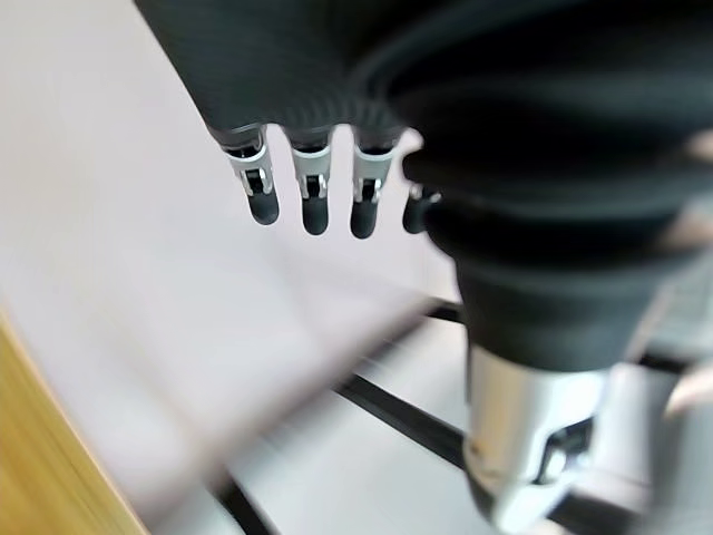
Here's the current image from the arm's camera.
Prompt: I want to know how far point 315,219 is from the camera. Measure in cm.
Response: 19.3 cm

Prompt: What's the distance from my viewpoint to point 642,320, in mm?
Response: 65 mm

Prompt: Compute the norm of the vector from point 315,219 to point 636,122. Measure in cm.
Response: 16.3 cm

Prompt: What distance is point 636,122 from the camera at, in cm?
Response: 4.3 cm

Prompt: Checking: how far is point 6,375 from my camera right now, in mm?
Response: 180 mm

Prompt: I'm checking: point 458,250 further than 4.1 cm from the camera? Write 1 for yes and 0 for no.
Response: 1

